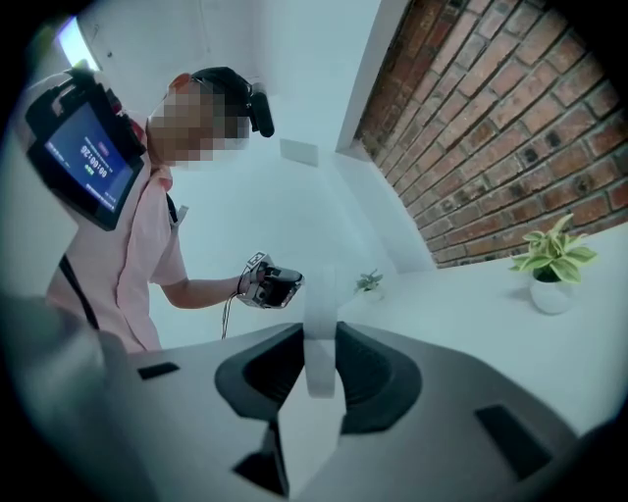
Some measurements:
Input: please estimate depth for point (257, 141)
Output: 82.1 centimeters
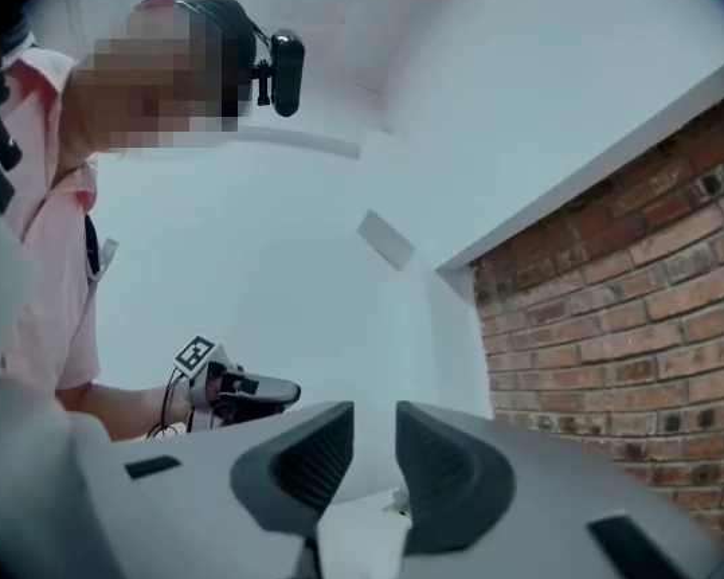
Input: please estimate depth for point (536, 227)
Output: 44.2 centimeters
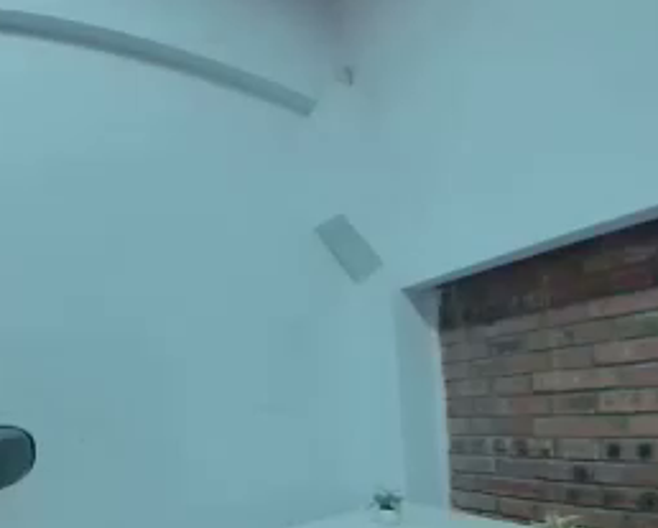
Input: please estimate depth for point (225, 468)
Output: 83.2 centimeters
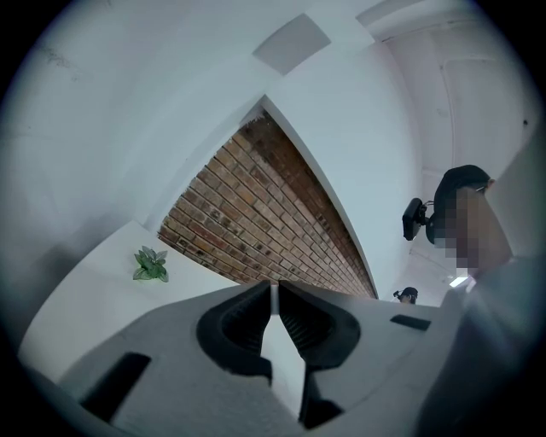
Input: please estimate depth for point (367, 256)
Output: 109.3 centimeters
